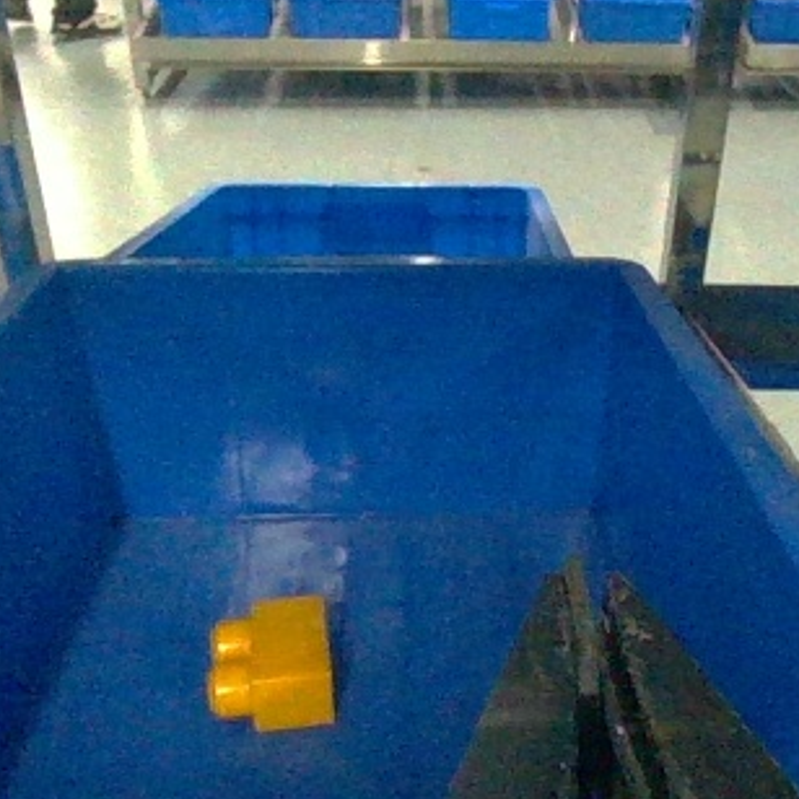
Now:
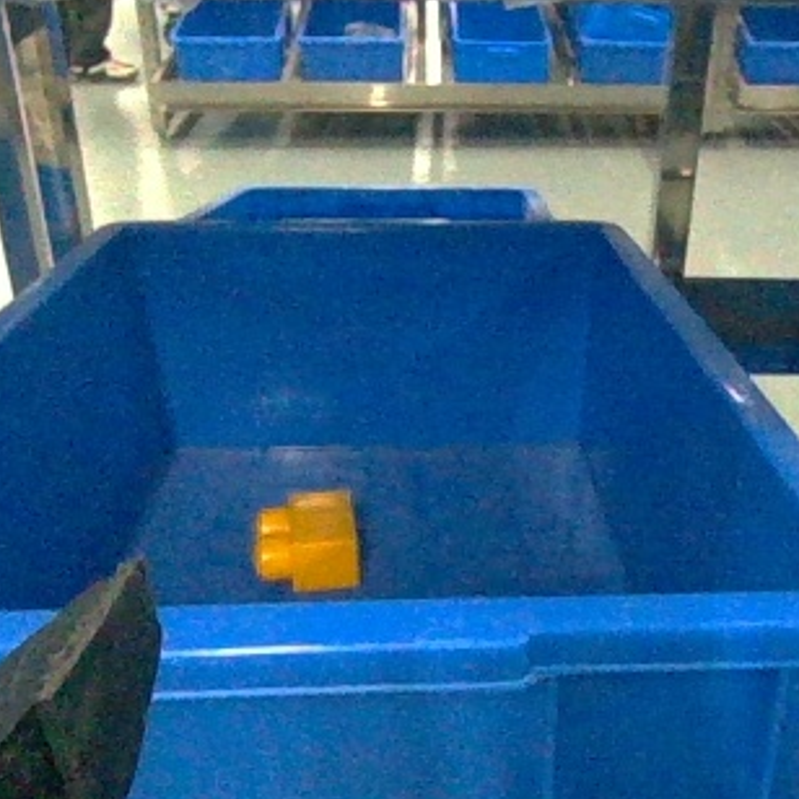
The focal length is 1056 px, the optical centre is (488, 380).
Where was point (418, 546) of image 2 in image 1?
[406, 654]
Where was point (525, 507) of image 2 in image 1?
[531, 599]
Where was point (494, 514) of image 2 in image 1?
[494, 610]
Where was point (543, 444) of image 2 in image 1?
[549, 510]
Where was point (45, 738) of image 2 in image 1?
on the gripper
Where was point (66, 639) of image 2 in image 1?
on the gripper
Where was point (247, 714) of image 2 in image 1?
out of view
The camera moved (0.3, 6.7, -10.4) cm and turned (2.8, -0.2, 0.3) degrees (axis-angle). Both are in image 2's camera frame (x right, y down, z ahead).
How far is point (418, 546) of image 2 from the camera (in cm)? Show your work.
In image 1: (406, 654)
Lens distortion: small
Without the rotation = (406, 654) rotated by (-2.8, 0.2, -0.3) degrees = (410, 710)
Disparity in y = 710 − 546 = 164 px
Pixels from centre = 710 − 380 = 330 px
Depth = (focal length × move down − pixels from centre × move ahead) ÷ disparity = (1056 × 6.7 − 330 × (-10.4)) ÷ 164 = (7075.2 − (-3432)) ÷ 164 = 10507.2 ÷ 164 = 64.1 cm
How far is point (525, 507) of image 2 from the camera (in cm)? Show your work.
In image 1: (531, 599)
Lens distortion: small
Without the rotation = (531, 599) rotated by (-2.8, 0.2, -0.3) degrees = (537, 653)
Disparity in y = 653 − 507 = 146 px
Pixels from centre = 653 − 380 = 273 px
Depth = (focal length × move down − pixels from centre × move ahead) ÷ disparity = (1056 × 6.7 − 273 × (-10.4)) ÷ 146 = (7075.2 − (-2839.2)) ÷ 146 = 9914.4 ÷ 146 = 67.9 cm
